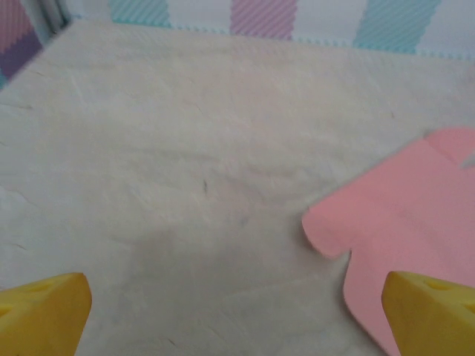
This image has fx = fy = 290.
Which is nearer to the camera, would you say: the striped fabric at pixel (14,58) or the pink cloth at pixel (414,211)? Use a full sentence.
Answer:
Out of the striped fabric at pixel (14,58) and the pink cloth at pixel (414,211), closest to the camera is the pink cloth.
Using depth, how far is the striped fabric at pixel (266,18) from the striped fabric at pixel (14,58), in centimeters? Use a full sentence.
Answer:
Measured in 3D, the distance from the striped fabric at pixel (266,18) to the striped fabric at pixel (14,58) is 32.9 cm.
